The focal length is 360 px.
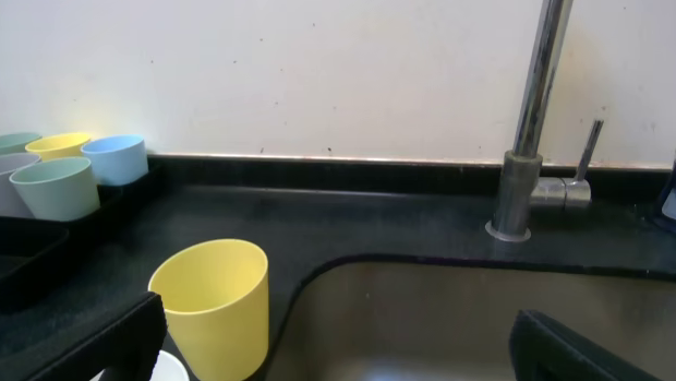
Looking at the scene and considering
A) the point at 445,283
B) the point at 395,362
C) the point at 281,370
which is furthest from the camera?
the point at 395,362

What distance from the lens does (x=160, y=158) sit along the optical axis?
1.764ft

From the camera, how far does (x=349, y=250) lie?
1.302 feet

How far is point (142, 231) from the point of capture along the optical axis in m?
0.444

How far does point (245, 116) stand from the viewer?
1.667 ft

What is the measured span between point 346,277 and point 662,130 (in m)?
0.449

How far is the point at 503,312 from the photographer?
15.62 inches

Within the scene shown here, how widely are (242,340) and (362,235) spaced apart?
0.212 meters

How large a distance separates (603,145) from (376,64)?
0.321 metres

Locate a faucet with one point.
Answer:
(532, 115)

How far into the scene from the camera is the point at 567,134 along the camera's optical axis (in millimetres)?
474

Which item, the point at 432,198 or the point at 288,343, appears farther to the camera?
the point at 432,198

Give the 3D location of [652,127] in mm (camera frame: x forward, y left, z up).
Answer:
(458, -405, 81)

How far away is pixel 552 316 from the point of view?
0.390 m

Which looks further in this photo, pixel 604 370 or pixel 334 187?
pixel 334 187

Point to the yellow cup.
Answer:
(214,306)

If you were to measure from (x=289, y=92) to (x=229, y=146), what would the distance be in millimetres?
126

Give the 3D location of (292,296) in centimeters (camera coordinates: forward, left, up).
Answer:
(33.6, 4.3, -10.0)

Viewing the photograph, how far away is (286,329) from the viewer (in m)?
0.309
